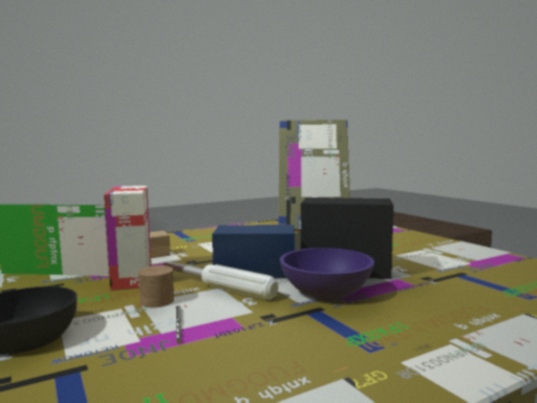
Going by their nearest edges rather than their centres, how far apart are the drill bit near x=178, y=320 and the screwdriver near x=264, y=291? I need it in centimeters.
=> around 5 centimeters
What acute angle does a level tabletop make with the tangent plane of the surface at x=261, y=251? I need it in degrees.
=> around 90°
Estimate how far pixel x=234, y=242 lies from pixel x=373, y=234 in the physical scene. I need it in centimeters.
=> around 14 centimeters
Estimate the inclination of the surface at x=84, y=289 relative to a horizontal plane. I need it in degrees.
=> around 0°
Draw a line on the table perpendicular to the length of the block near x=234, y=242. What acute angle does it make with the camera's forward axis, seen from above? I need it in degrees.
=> around 2°
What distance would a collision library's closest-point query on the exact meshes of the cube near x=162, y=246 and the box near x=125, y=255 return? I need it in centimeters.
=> around 4 centimeters
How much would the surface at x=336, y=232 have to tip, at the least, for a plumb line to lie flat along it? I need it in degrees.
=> around 0°
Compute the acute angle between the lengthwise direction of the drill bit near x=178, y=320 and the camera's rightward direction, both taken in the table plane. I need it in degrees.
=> around 78°
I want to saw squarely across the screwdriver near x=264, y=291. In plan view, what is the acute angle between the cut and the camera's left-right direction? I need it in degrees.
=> around 55°
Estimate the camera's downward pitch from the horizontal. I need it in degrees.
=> around 8°
